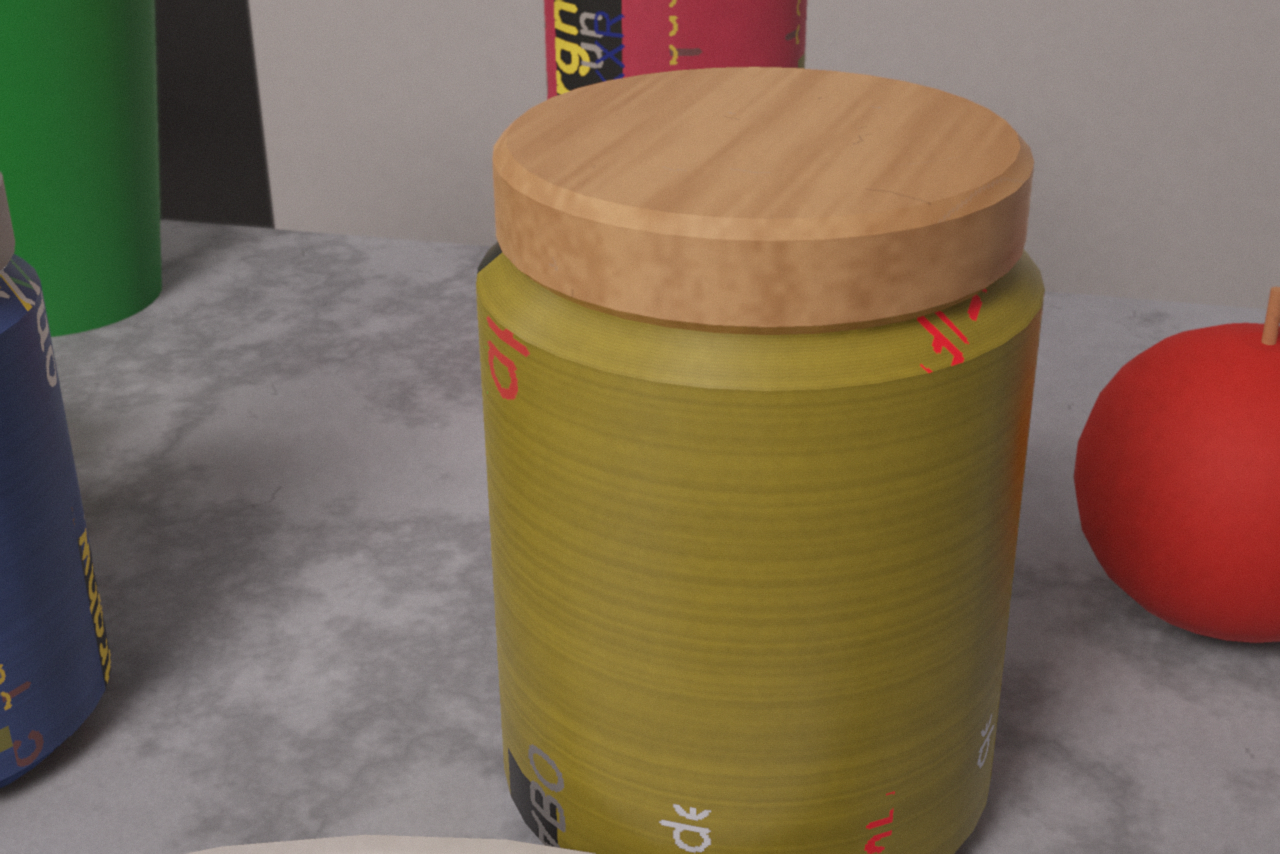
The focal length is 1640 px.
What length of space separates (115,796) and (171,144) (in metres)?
3.194

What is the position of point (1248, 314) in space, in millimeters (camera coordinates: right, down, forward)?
(166, -31, 447)

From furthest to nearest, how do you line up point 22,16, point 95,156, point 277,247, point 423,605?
point 277,247 → point 95,156 → point 22,16 → point 423,605

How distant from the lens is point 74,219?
426 millimetres

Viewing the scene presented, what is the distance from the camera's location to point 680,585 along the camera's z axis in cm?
21.2

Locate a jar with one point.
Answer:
[755, 458]

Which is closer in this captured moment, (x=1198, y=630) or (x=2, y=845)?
(x=2, y=845)

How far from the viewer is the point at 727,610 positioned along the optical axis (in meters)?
0.213

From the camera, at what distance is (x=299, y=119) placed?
852mm

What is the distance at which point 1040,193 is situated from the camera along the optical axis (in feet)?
2.544

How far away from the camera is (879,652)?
219mm

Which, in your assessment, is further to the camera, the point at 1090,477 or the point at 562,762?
the point at 1090,477

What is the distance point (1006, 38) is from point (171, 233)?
0.409 metres

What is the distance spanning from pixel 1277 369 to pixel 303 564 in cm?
19.1

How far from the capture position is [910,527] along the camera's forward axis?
21.1cm

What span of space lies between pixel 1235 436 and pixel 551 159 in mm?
135

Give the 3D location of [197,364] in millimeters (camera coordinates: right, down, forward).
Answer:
(-114, -16, 424)

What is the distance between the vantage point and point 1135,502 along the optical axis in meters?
0.289
